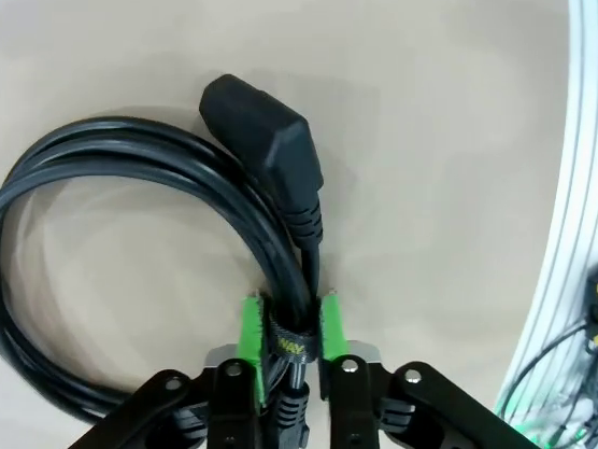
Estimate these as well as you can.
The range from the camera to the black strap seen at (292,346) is 14 centimetres.
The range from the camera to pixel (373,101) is 13 centimetres.
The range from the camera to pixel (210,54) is 12 centimetres.
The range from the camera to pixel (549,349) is 39 centimetres.
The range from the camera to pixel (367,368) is 10 centimetres.
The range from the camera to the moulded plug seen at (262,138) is 10 centimetres.
